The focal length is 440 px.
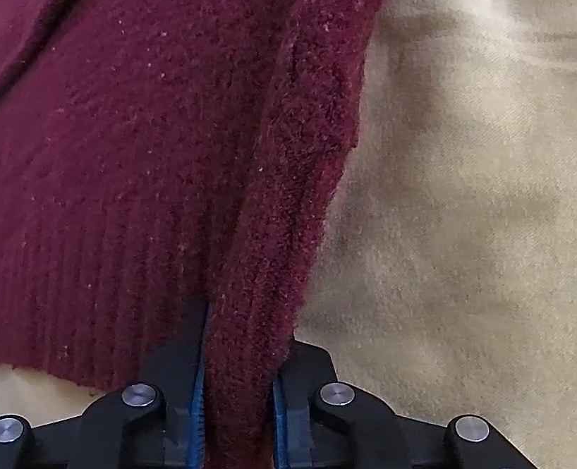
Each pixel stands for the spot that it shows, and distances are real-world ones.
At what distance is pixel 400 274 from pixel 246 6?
9.8 cm

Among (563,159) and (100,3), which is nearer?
(563,159)

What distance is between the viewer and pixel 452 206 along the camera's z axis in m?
0.10

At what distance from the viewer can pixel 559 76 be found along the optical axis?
0.293 feet

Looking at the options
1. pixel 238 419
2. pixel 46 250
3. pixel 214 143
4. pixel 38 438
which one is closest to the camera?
pixel 38 438

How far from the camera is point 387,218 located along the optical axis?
0.11m

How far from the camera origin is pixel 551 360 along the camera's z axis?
8.4cm

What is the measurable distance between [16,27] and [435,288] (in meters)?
0.32

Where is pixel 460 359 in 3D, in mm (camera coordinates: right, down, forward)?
(41, 30, 96)

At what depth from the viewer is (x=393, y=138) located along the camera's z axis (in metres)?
0.11

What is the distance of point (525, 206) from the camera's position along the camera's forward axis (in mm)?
92

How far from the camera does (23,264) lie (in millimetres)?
190

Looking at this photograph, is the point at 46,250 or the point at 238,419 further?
the point at 46,250

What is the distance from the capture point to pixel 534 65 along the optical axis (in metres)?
0.09

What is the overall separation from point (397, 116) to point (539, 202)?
0.147ft

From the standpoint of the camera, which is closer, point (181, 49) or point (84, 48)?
point (181, 49)

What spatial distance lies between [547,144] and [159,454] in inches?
4.13

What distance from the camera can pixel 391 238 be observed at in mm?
110

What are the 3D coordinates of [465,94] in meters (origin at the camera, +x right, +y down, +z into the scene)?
(0.047, -0.035, 0.102)

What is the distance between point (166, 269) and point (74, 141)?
3.40 inches

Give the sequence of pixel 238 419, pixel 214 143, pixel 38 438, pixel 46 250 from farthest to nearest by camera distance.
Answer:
pixel 46 250 → pixel 214 143 → pixel 238 419 → pixel 38 438

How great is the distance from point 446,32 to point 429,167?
0.04 m

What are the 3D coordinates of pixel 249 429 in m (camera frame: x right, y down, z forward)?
(-0.008, 0.042, 0.087)
